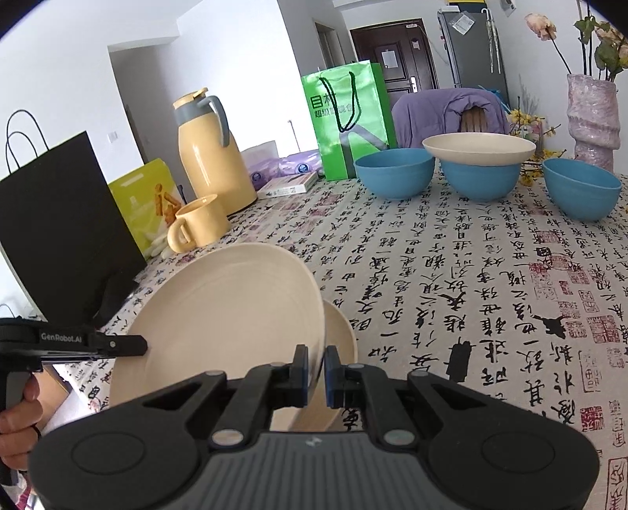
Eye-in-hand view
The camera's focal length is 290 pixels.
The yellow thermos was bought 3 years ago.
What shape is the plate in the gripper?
round
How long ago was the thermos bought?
3 years ago
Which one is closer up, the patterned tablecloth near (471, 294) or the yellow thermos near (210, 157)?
The patterned tablecloth
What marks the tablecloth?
black and red Chinese-style characters
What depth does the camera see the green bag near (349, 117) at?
About 56.7 cm
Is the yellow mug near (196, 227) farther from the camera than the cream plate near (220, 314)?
Yes
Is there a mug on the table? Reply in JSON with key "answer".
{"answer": "yes"}
